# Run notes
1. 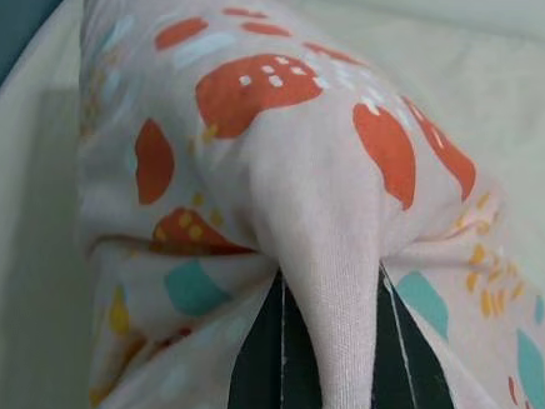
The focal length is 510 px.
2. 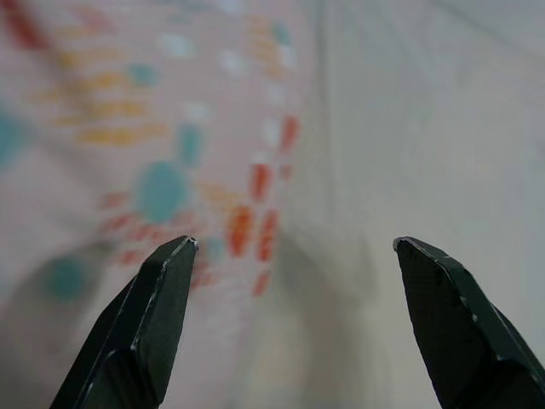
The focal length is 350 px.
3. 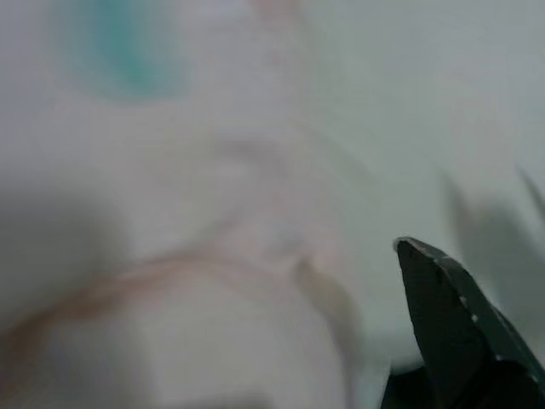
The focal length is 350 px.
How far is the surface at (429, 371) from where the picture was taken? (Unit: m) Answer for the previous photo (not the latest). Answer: roughly 0.086 m
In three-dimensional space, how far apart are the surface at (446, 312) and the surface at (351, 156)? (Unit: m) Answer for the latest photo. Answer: roughly 0.219 m
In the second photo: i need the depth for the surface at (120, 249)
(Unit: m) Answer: roughly 0.125 m
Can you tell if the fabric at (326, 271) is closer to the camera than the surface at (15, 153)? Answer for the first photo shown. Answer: yes
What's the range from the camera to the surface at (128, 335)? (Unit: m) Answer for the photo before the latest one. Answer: roughly 0.069 m
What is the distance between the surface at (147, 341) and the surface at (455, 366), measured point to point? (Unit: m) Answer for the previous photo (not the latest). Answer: roughly 0.068 m
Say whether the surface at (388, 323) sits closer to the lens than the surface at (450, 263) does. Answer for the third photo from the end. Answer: yes
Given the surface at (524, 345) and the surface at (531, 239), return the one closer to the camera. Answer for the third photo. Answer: the surface at (524, 345)
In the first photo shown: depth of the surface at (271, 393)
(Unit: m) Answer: roughly 0.068 m
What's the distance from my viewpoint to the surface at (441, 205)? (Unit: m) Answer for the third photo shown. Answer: roughly 0.296 m
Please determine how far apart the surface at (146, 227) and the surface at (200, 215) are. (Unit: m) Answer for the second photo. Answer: roughly 0.027 m
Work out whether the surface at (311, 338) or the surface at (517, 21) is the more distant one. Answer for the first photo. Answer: the surface at (517, 21)
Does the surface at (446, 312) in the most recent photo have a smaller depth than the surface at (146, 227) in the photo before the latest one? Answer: yes
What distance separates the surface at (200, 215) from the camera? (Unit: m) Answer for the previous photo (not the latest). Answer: roughly 0.153 m
